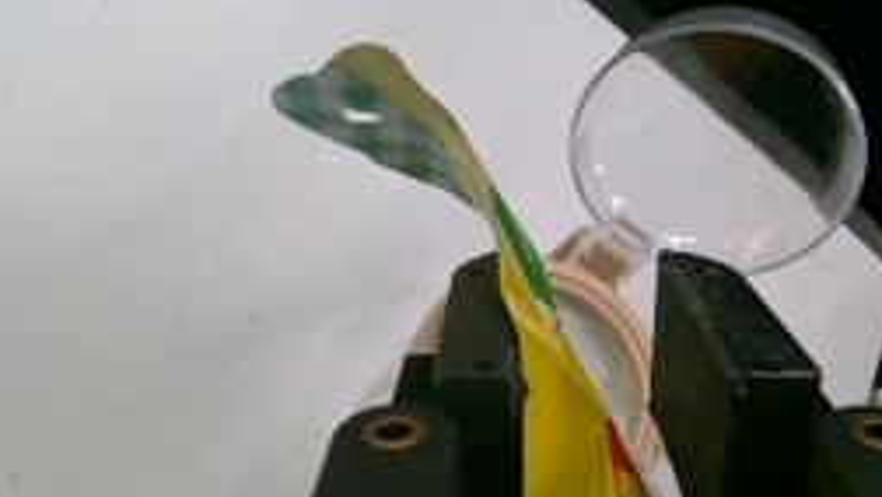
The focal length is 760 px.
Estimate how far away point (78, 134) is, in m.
0.29
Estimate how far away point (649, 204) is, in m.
0.23
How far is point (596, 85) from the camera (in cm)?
20.4
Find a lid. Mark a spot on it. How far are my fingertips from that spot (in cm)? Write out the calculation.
Where the fingertips would meet: pixel (582, 318), depth: about 11.2 cm
Lid: pixel (719, 127), depth: about 21.5 cm
Forward = object depth - fingertip depth = 21.5 - 11.2 = 10.3 cm
Right of the fingertips: about 4.8 cm
Down from the fingertips: about -5.2 cm
Distance = sqrt(forward^2 + right^2 + down^2) = sqrt(10.3^2 + 4.8^2 + (-5.2)^2) = 12.5 cm
